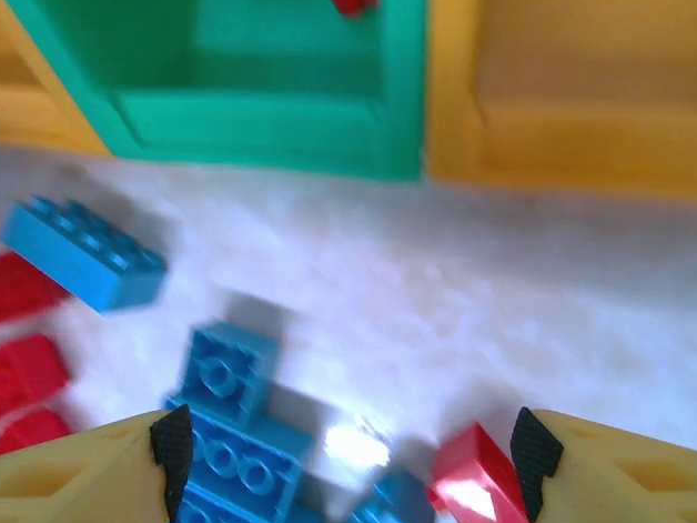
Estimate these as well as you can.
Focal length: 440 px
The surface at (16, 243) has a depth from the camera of 18.7 cm.
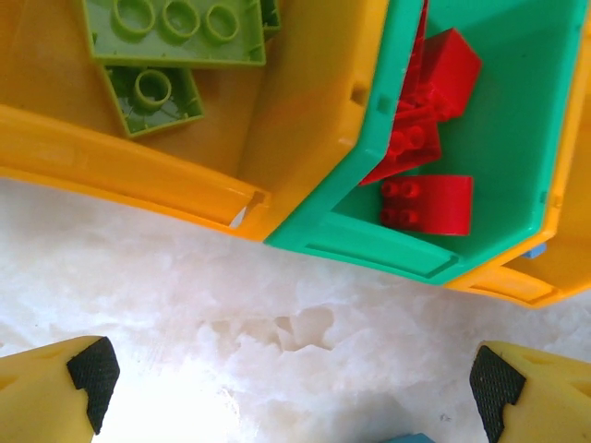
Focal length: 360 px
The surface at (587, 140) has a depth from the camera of 26.8 cm.
